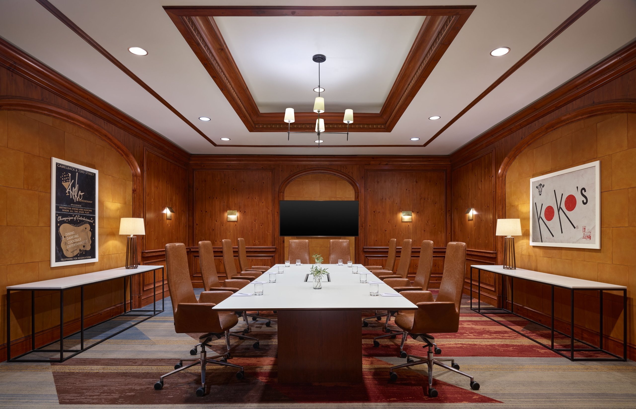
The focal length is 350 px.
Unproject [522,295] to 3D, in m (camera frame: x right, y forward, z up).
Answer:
(3.14, 5.41, -1.40)

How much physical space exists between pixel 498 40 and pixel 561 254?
2926 millimetres

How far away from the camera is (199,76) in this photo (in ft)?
13.1

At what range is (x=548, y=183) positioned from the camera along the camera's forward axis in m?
4.78

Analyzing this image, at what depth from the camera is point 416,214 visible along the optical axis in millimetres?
8305

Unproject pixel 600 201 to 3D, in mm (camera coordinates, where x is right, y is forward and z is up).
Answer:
(3143, 3918, 35)

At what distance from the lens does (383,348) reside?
3.92 metres

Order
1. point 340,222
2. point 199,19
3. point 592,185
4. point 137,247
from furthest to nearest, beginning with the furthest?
point 340,222 → point 137,247 → point 592,185 → point 199,19

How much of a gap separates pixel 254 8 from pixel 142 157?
168 inches

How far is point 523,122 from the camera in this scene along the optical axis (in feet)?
17.2

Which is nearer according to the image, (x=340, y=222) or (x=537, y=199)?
(x=537, y=199)

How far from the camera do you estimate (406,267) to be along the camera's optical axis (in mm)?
5078

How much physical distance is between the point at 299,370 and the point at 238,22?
320 cm

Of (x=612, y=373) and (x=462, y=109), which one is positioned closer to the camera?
(x=612, y=373)

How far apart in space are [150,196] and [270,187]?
274cm

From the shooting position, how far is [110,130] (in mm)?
5176

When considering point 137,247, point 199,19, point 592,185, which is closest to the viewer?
point 199,19

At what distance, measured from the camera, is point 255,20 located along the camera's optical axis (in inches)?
129

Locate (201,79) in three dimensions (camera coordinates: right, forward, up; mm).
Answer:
(-1347, 4078, 1445)

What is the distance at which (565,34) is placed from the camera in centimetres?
309

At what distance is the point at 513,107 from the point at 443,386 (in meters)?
3.94

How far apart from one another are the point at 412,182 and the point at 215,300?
19.9 ft
